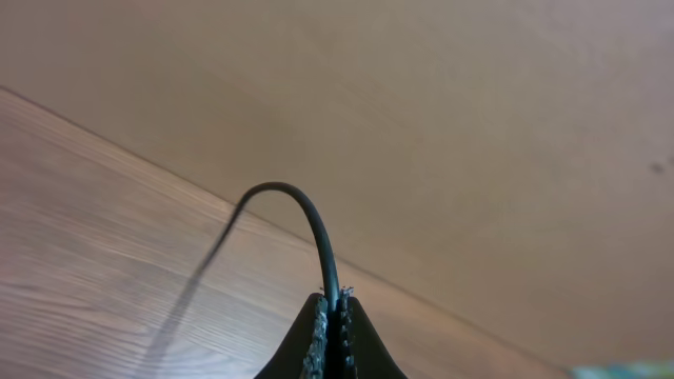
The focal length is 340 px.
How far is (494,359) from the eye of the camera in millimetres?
863

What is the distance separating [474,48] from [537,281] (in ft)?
1.719

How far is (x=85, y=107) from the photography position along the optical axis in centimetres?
55.6

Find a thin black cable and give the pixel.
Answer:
(311, 213)

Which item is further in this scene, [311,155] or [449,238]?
[449,238]

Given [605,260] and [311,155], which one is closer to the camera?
[311,155]

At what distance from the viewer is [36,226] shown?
48.4cm

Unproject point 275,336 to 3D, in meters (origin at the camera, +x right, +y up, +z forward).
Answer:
(-0.109, -0.254, 0.592)

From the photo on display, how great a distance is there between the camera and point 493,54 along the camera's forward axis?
0.387 m

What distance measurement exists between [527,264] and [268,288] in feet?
1.626

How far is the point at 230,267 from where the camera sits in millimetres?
610

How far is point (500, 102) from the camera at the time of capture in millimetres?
427

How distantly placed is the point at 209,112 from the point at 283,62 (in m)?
0.156

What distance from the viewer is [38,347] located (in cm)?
42.5

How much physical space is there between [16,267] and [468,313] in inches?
33.98

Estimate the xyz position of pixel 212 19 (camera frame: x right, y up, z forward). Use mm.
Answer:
(-154, 209, 415)

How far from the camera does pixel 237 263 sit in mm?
621

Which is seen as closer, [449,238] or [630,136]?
[630,136]
